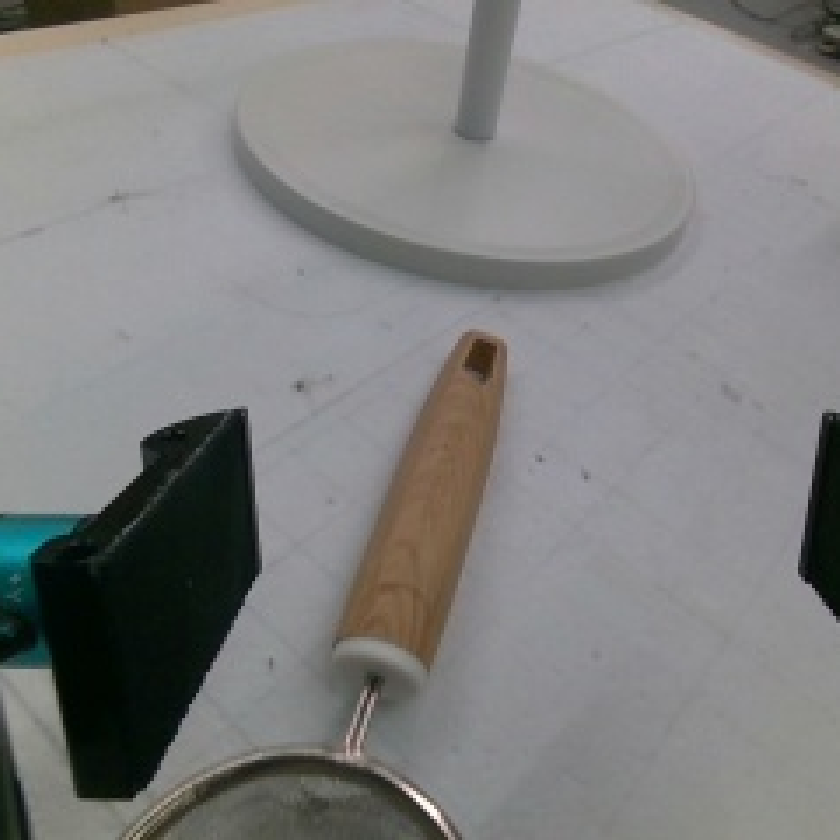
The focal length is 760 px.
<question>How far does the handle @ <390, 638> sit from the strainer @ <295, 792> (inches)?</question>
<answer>About 1.3 in.</answer>
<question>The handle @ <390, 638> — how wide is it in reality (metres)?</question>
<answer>About 0.022 m.</answer>
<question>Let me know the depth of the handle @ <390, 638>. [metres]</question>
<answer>About 0.158 m.</answer>
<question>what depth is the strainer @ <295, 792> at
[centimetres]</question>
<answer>About 14.8 cm.</answer>
